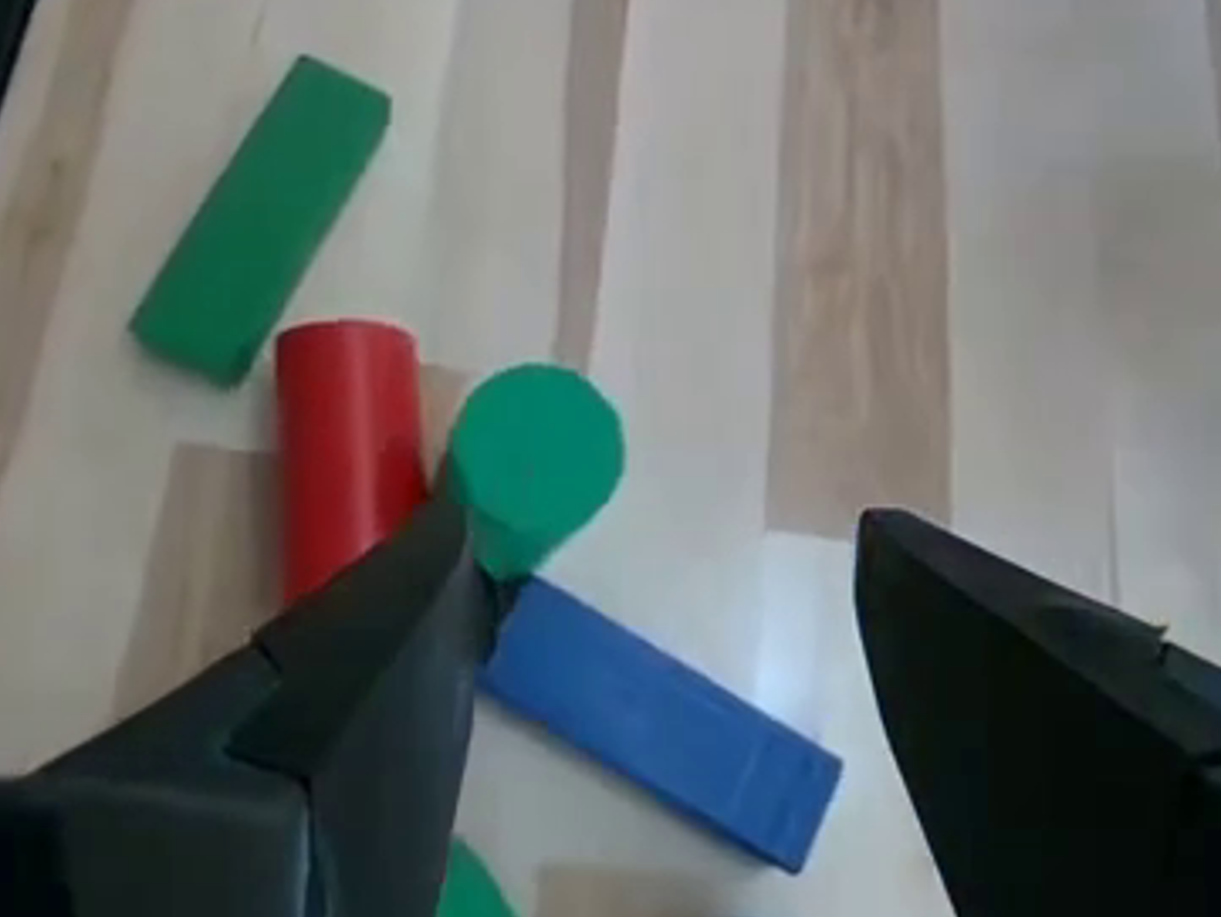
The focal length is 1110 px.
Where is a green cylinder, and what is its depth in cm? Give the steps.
Location: (536, 455)
Edge pixels: (468, 397), (583, 526)
Apparent size = √((583 - 468)² + (526 - 397)²) = 173 px
True size ≈ 2.9 cm
Distance = focal length · true size / apparent size = 1110 · 2.9 / 173 = 18.6 cm
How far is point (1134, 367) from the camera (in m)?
0.28
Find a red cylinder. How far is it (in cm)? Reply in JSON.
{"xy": [346, 438], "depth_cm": 21.2}
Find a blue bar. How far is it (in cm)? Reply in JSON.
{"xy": [654, 722], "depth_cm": 21.7}
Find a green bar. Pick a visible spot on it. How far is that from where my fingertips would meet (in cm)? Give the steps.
Where the fingertips would meet: at (681, 548), depth ≈ 10.9 cm
Green bar: at (258, 218), depth ≈ 23.7 cm
Forward = object depth - fingertip depth = 23.7 - 10.9 = 12.8 cm
Right of the fingertips ≈ -7.8 cm
Down from the fingertips ≈ -4.9 cm
Straight-line distance = √(forward² + right² + down²) = √(12.8² + (-7.8)² + (-4.9)²) = 15.8 cm
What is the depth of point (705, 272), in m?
0.27
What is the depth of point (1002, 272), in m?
0.29
